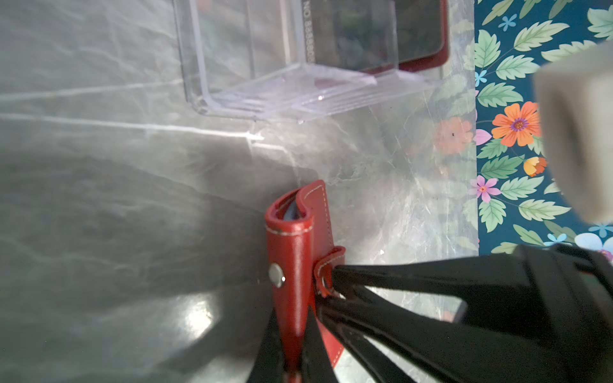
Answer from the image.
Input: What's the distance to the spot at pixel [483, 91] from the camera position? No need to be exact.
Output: The spot at pixel [483, 91] sits 0.50 metres from the camera.
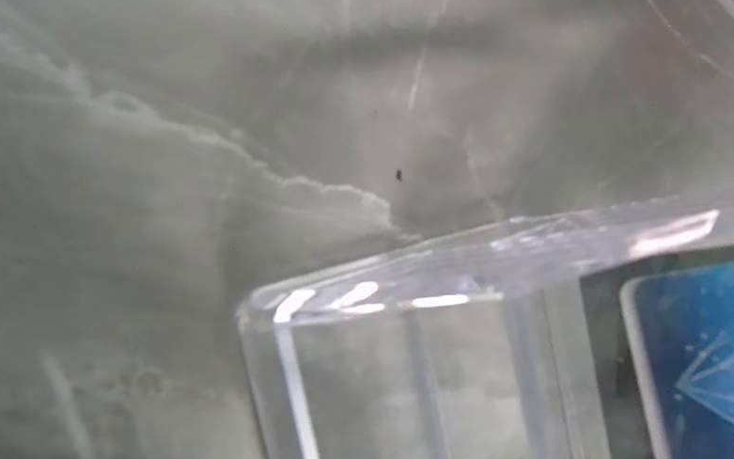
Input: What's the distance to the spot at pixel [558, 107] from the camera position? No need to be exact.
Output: The spot at pixel [558, 107] sits 0.14 metres from the camera.
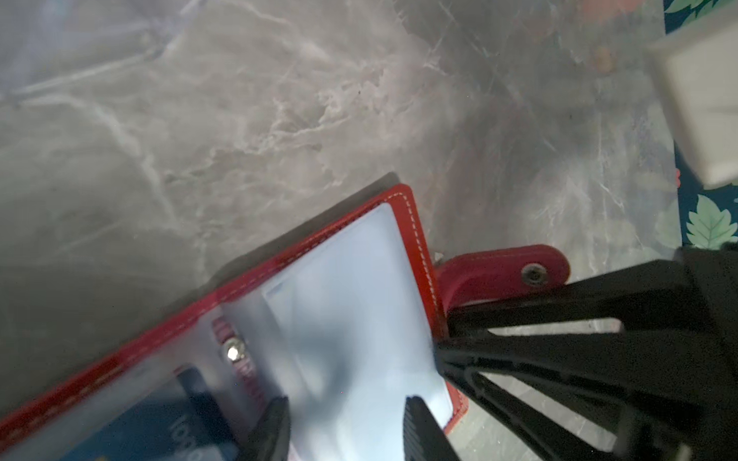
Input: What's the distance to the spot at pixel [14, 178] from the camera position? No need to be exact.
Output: The spot at pixel [14, 178] sits 0.07 metres from the camera.
